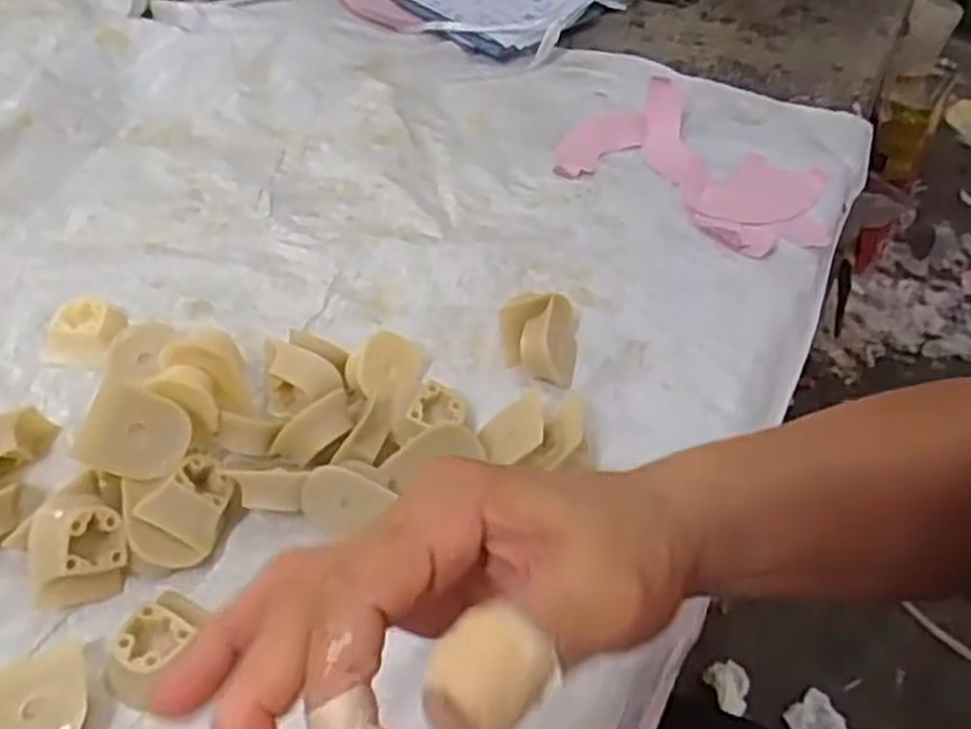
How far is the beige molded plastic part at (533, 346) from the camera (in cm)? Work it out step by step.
Edge pixels: (551, 292), (552, 386)
True size: about 5.7 cm
Size in the image = sqrt((552 - 551)^2 + (386 - 292)^2) = 94 px
Focal length: about 870 px
Depth = focal length * true size / size in the image = 870 * 5.7 / 94 = 52.8 cm
